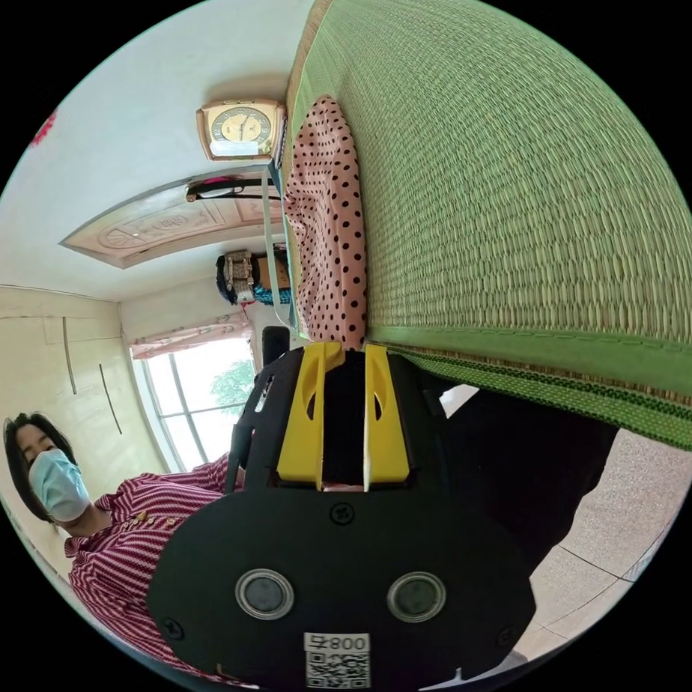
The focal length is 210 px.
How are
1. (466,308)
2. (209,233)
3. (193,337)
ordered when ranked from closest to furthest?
(466,308)
(209,233)
(193,337)

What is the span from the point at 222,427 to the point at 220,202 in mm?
3220

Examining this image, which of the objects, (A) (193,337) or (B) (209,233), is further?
(A) (193,337)

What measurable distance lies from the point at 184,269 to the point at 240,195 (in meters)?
1.672

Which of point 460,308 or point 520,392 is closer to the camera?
point 520,392

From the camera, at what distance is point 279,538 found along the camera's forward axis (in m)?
0.037

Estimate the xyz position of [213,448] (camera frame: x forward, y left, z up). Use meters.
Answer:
(2.951, 2.322, -1.784)

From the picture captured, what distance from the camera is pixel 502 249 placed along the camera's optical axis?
98mm

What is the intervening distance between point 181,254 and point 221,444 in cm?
300.2

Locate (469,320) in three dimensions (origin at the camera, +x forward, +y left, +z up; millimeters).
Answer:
(130, -85, 18)

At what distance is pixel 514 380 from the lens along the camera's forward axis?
0.106 meters

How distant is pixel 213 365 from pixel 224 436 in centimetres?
121.5

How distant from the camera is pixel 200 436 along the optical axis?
287.3 centimetres

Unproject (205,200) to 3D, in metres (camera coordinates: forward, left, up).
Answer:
(1.072, 0.979, 1.043)

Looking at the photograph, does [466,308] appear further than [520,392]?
Yes

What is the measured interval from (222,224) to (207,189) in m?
0.754

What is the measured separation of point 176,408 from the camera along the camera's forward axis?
2712 mm

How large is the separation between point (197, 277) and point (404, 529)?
3.310 meters

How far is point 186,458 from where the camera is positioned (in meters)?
2.809

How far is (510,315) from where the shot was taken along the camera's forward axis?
0.101 metres

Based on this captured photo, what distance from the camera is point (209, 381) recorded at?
2843 millimetres

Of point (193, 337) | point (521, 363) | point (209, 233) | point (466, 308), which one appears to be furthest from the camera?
point (193, 337)

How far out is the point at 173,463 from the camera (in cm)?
262.0
